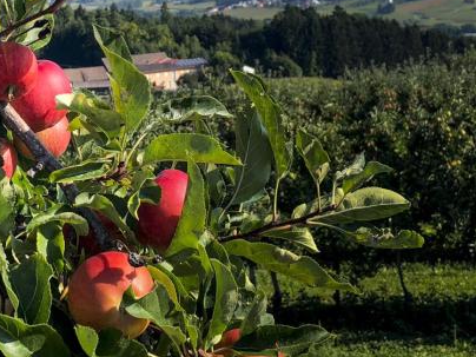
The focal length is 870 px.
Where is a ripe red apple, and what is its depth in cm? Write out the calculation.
Pixel: (107, 292)
Opposite edges: (103, 253), (113, 326)
Apparent span = sqrt((113 - 103)^2 + (326 - 253)^2) = 74 px
True span ≈ 6.0 cm
Distance from the camera = focal length * true span / apparent span = 870 * 6.0 / 74 = 70.5 cm
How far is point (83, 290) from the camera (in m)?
0.699
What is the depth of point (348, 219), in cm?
72.4
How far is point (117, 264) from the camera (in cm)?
70.0
